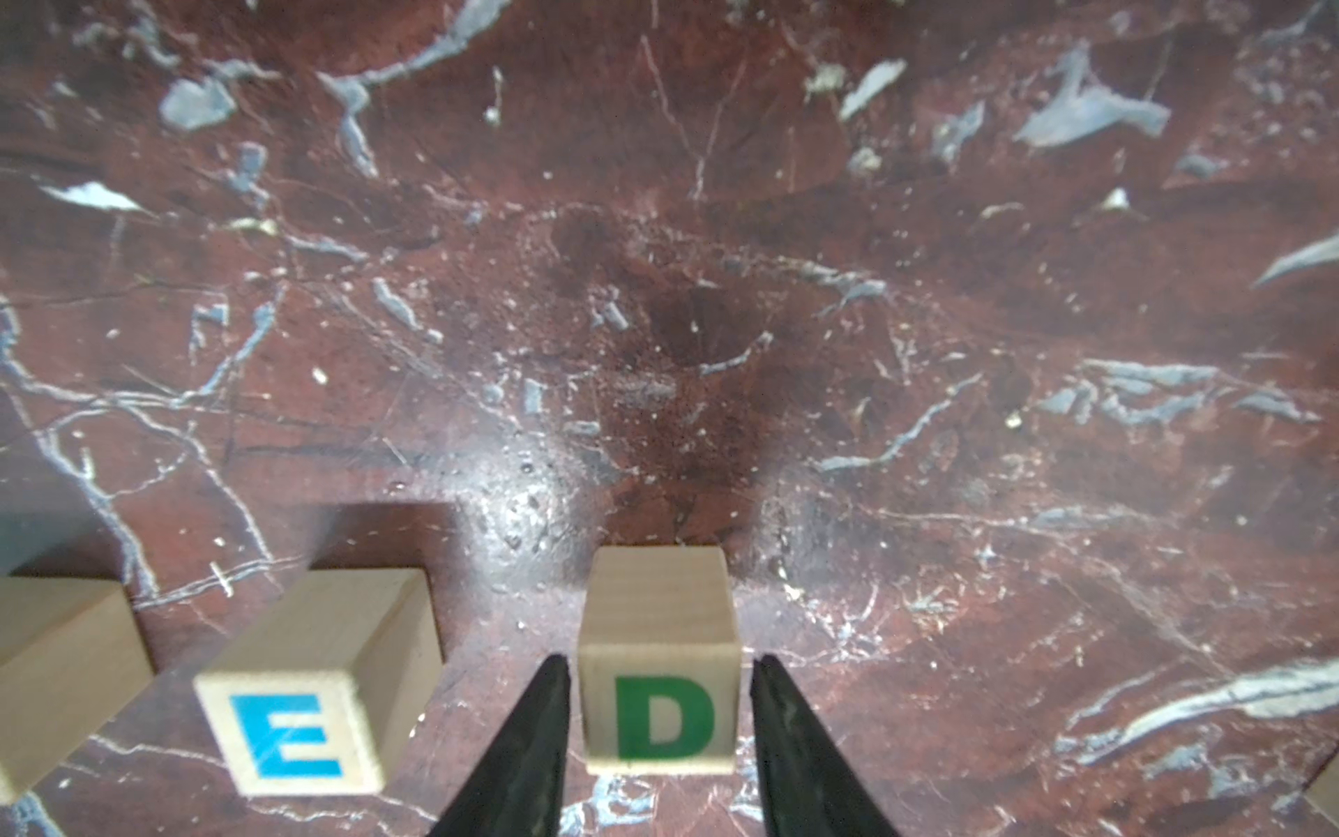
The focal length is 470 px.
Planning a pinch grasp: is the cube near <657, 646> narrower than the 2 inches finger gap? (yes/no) Yes
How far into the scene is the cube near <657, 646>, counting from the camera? Roughly 3.3 inches.
